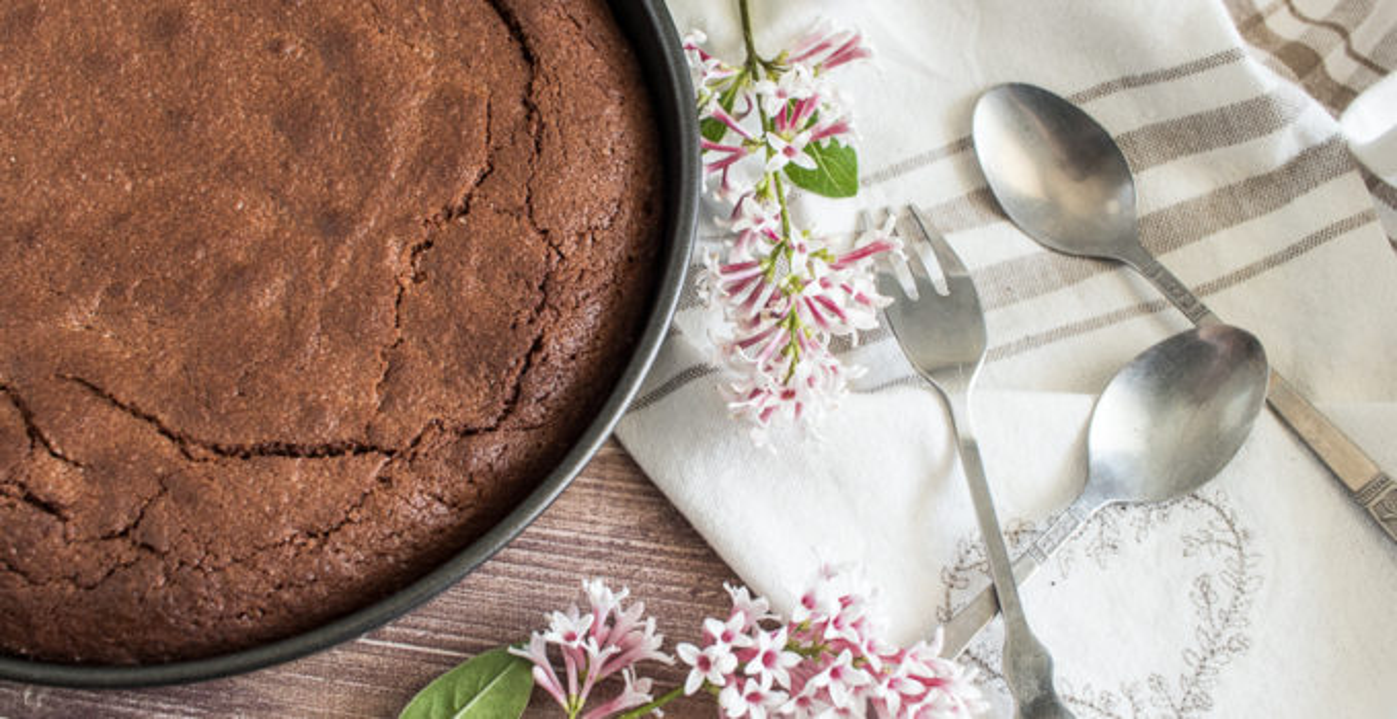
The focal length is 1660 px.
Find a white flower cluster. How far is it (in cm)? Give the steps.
Pixel: (767, 241)
Opposite edges: (771, 60), (796, 422)
Apparent span = √((796 - 771)² + (422 - 60)²) = 363 px
True span ≈ 7.4 cm
Distance from the camera = focal length × true span / apparent span = 1660 × 7.4 / 363 = 33.8 cm
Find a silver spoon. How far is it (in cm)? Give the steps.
Pixel: (1151, 440)
Opposite edges: (941, 650), (1254, 337)
Apparent span = √((1254 - 941)² + (650 - 337)²) = 443 px
True span ≈ 9.5 cm
Distance from the camera = focal length × true span / apparent span = 1660 × 9.5 / 443 = 35.6 cm
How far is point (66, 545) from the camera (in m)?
0.300
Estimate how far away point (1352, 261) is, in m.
0.371
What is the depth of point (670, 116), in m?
0.330
